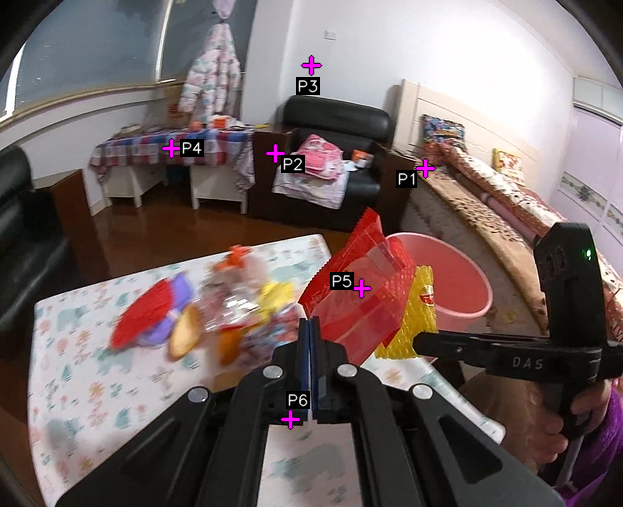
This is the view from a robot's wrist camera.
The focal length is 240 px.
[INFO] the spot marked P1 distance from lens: 127.9 cm
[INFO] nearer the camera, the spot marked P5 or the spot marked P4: the spot marked P5
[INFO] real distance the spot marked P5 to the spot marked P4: 153.5 cm
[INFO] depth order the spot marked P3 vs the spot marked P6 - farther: the spot marked P3
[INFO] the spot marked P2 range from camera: 119.2 cm
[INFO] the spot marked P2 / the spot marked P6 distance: 131.5 cm
